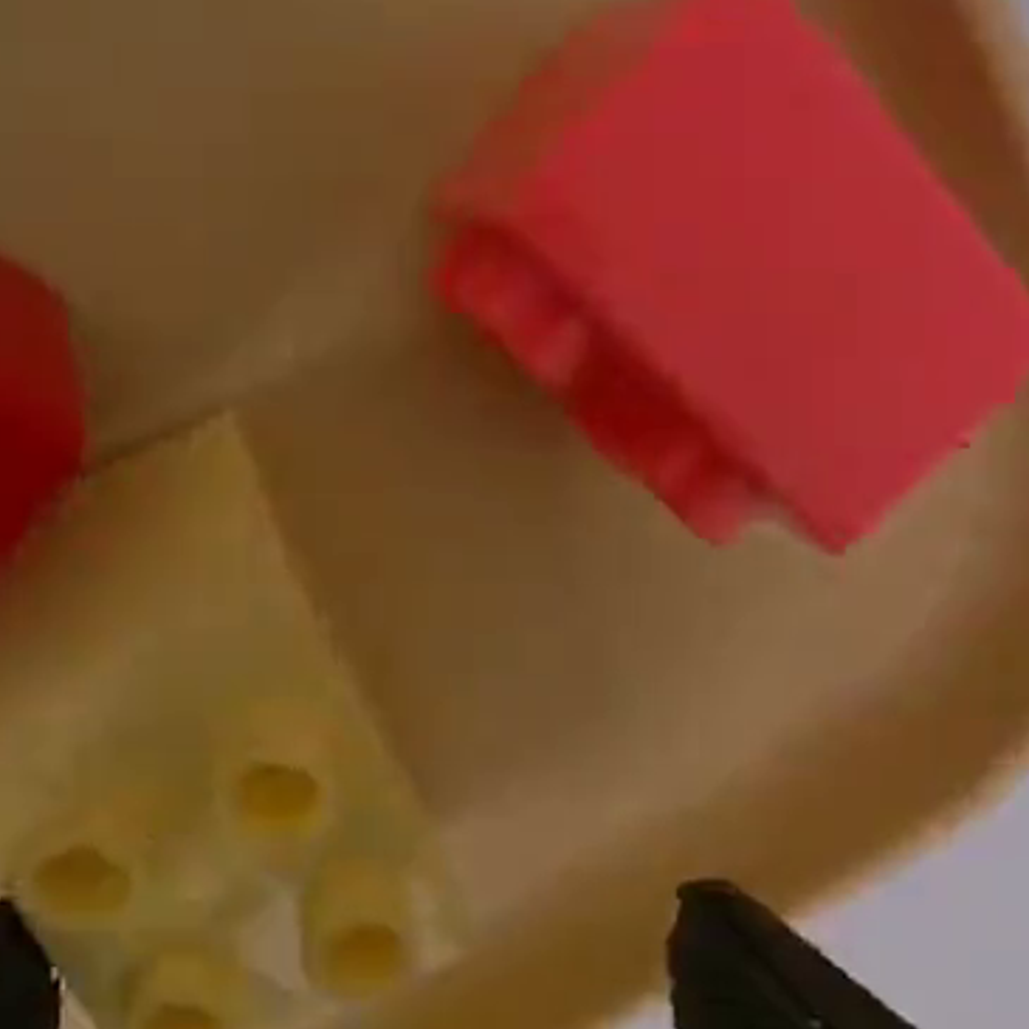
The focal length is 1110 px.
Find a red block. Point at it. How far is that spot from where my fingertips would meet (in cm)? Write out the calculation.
Where the fingertips would meet: pixel (368, 948), depth ≈ 9.5 cm
Red block: pixel (793, 257), depth ≈ 6.4 cm
Forward = object depth - fingertip depth = 6.4 - 9.5 = -3.1 cm
Right of the fingertips ≈ 2.5 cm
Down from the fingertips ≈ -5.2 cm
Distance = √(forward² + right² + down²) = √((-3.1)² + 2.5² + (-5.2)²) = 6.5 cm
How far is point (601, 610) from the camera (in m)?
0.105
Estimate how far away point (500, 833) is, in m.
0.112
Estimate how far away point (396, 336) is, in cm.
9.5
